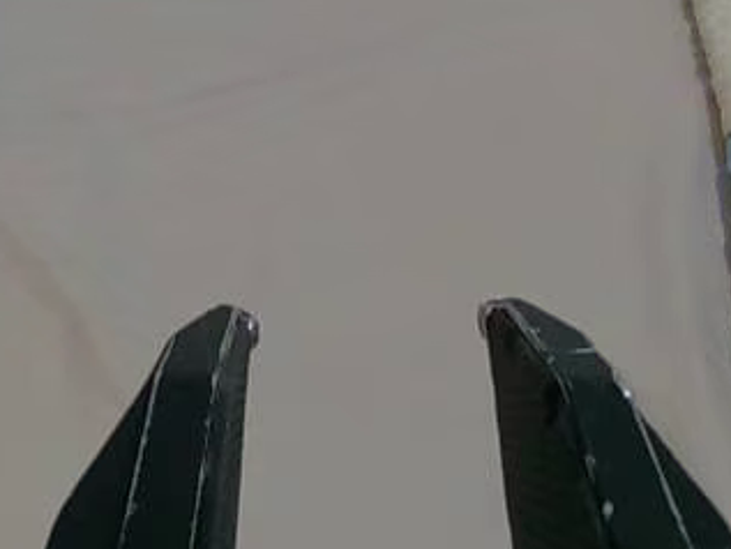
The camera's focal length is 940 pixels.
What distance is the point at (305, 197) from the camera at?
Looks like 59.7 cm.
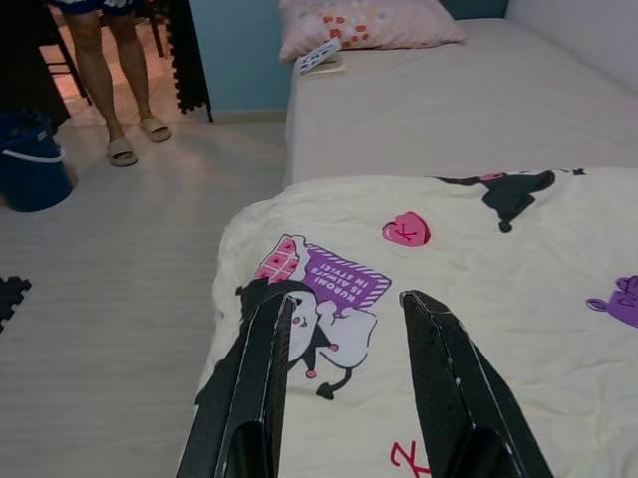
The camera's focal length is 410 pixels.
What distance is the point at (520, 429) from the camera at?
Looks like 6.7 cm.
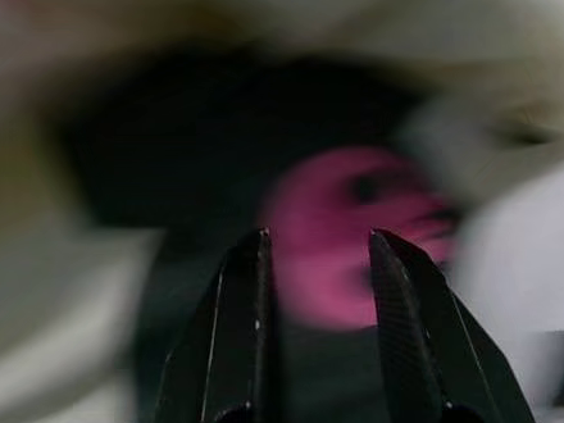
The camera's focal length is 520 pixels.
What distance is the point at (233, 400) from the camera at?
Looks like 7.1 cm.
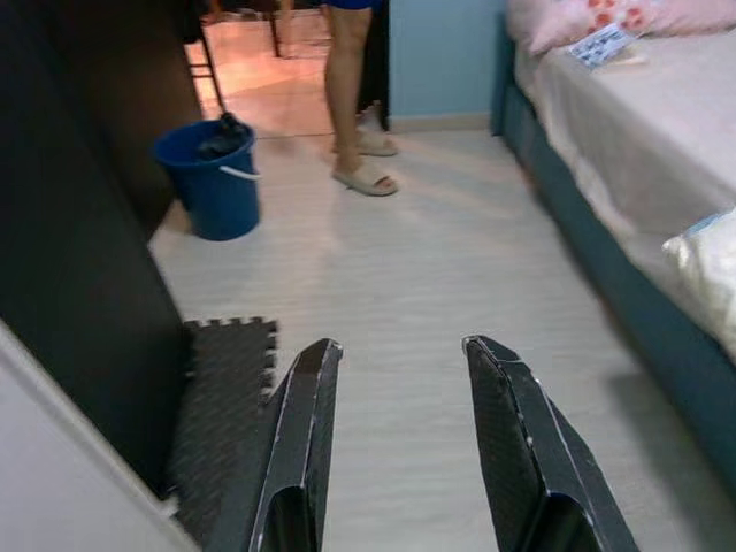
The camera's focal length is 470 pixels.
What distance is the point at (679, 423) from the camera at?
Looks like 94.1 cm.
